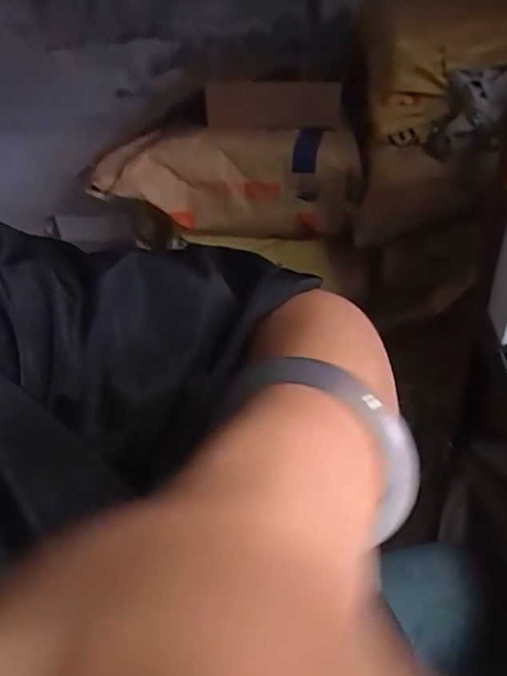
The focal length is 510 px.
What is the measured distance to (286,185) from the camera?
3.259 ft

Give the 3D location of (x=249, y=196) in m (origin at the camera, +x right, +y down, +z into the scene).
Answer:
(-0.007, -0.285, 1.016)

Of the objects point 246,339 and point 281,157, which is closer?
point 246,339

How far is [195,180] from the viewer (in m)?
1.003

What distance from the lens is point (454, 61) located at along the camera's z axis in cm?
93.9

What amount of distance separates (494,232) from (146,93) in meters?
0.977

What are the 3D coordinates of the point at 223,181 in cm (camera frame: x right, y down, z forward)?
(-6.0, -31.1, 100.7)

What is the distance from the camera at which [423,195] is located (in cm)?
96.0

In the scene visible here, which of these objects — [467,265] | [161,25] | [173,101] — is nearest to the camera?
[467,265]

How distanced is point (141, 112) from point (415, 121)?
2.654 ft

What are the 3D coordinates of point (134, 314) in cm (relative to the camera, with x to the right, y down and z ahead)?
(-5.5, -1.1, 23.3)

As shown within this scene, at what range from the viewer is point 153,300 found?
23.8cm

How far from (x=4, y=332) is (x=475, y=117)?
856mm

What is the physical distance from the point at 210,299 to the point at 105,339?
2.13 inches

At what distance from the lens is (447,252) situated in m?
1.054

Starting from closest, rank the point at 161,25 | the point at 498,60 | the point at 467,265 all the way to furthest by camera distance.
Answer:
the point at 498,60 → the point at 467,265 → the point at 161,25

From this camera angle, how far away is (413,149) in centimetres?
99.3

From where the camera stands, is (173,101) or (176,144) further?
(173,101)

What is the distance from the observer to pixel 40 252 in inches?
9.14

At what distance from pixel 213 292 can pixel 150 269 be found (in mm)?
32

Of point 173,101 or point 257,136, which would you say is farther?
point 173,101

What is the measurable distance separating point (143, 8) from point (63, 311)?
1250 millimetres

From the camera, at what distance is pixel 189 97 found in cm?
129.1
